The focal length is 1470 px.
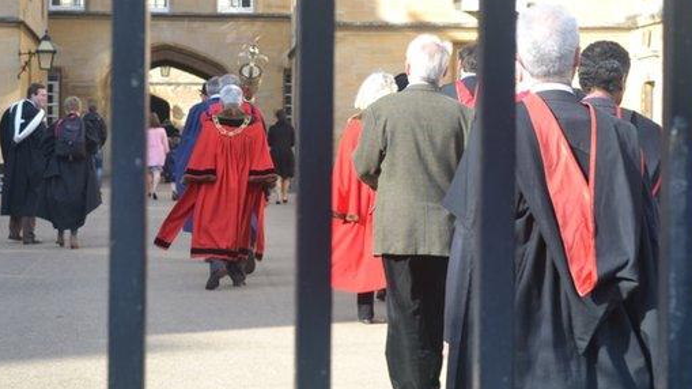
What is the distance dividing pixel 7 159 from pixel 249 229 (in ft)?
18.2

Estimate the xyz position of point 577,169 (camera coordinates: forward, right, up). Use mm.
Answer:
(3545, 559, 61)

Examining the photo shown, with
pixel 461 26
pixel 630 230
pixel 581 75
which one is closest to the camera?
pixel 630 230

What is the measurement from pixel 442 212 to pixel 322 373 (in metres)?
5.97

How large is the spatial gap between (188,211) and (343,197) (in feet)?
10.3

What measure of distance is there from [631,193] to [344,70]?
36.4 metres

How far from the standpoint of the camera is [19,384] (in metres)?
7.32

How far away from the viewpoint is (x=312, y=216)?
1.49 meters

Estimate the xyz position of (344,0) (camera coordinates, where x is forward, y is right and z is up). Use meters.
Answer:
(39.79, -0.04, 5.25)

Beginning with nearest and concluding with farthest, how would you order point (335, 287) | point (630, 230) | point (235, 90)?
point (630, 230) → point (335, 287) → point (235, 90)

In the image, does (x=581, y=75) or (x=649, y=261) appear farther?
(x=581, y=75)

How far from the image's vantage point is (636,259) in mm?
3466

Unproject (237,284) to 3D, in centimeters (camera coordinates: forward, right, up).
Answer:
(1275, -95, -79)

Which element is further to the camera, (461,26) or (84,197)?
(461,26)

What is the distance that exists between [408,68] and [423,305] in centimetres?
135

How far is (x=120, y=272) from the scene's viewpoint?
57.7 inches

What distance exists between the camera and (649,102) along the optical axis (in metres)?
37.1

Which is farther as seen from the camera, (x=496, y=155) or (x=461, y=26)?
(x=461, y=26)

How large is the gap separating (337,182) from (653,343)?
6617mm

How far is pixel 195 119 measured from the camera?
14.5m

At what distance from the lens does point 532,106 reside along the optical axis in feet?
12.1

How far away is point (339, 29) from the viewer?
40846 millimetres

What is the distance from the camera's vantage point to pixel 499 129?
1512 mm
